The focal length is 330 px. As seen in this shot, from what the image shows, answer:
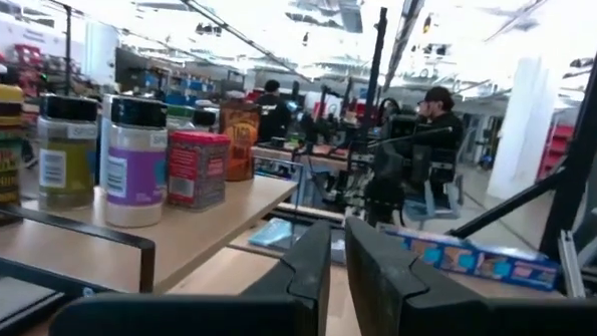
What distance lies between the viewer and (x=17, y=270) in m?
0.214

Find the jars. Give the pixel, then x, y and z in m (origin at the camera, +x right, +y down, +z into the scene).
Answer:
(136, 157), at (-0.141, -0.009, 0.287)

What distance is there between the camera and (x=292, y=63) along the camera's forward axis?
4.945 metres

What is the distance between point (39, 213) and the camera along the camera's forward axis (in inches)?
8.33

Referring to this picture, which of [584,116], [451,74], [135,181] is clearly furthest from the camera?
[451,74]

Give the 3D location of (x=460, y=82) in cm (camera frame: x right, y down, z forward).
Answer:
(236.3, -124.5, 470.4)

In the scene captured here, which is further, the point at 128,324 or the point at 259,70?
the point at 259,70

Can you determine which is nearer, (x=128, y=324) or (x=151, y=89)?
(x=128, y=324)

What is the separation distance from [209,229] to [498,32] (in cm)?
531.0

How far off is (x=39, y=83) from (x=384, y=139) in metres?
4.974

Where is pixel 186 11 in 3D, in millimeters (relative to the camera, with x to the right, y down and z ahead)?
(-1648, -2297, 4843)

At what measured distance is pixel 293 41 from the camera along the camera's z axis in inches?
191.75

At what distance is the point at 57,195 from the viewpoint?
0.307 m

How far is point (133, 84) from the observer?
458.9 centimetres

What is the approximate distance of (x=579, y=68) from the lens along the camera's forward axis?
4.060 metres

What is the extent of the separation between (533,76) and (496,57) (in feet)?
2.038

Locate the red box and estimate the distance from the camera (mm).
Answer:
[196,166], 348 mm

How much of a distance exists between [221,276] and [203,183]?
21.9 centimetres

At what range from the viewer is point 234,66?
506.8cm
